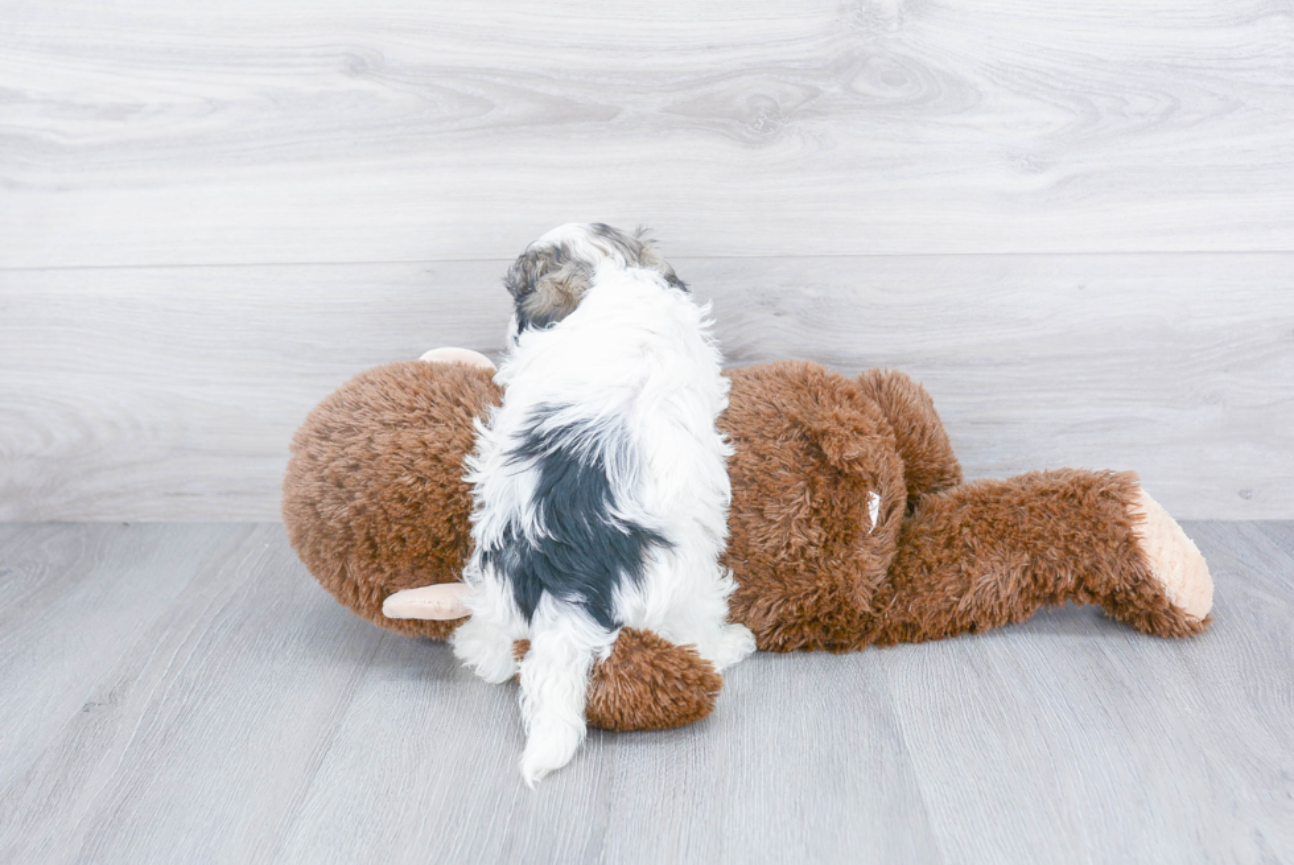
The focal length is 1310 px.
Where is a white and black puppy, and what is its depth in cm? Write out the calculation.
Location: (596, 481)
Endpoints: (560, 766), (619, 231)
Span in pixels = sqrt((619 - 560)^2 + (766 - 231)^2) = 538 px
Physical span ≈ 31.6 cm
Depth = focal length * physical span / span in pixels = 1310 * 31.6 / 538 = 76.9 cm
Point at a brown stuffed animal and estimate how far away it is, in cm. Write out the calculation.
Location: (791, 527)
Endpoints: (289, 494), (1200, 560)
Span in pixels = sqrt((1200 - 289)^2 + (560 - 494)^2) = 913 px
Physical span ≈ 57.4 cm
Depth = focal length * physical span / span in pixels = 1310 * 57.4 / 913 = 82.4 cm
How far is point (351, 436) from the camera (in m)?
0.804
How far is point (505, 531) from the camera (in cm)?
76.4
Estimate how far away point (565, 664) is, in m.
0.743
